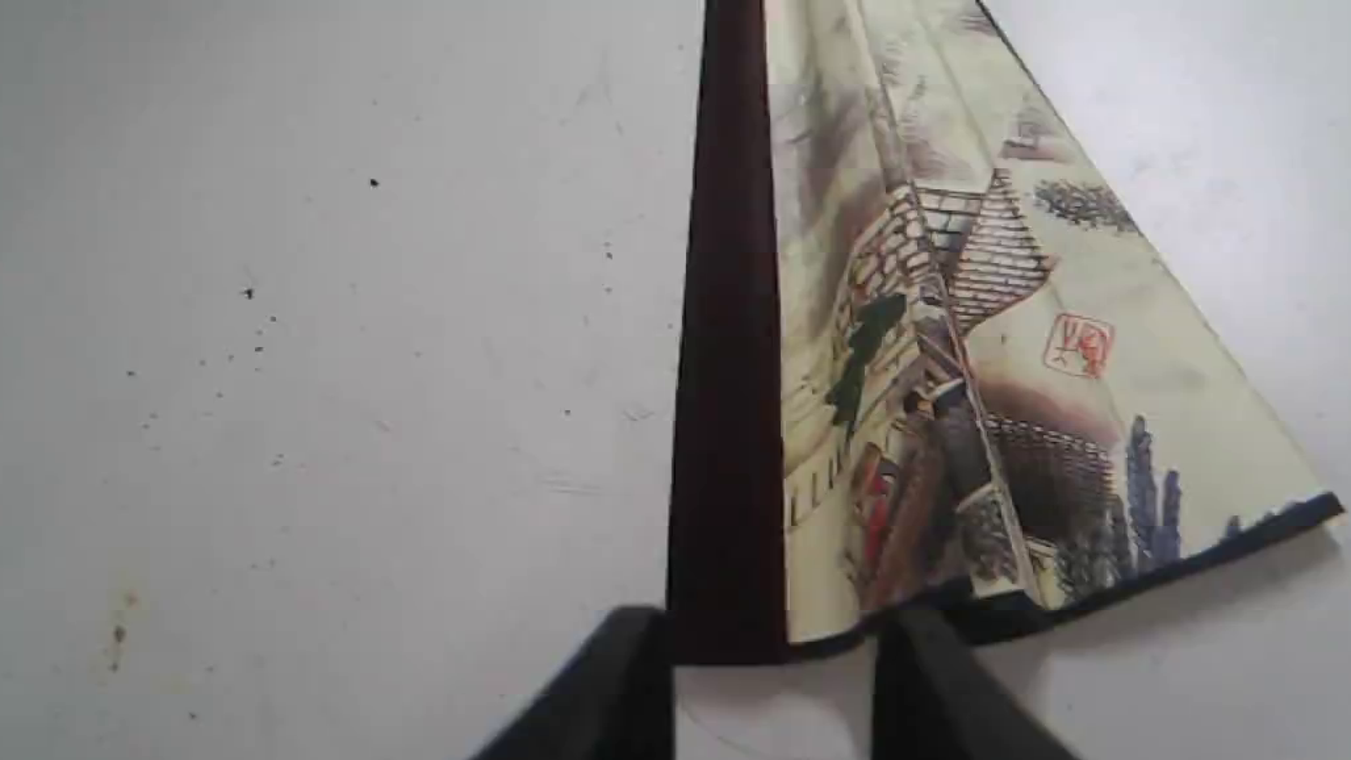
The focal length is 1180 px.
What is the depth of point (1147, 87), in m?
0.300
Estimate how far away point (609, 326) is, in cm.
32.2
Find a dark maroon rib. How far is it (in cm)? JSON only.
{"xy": [727, 593], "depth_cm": 28.2}
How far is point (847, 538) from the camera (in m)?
0.268
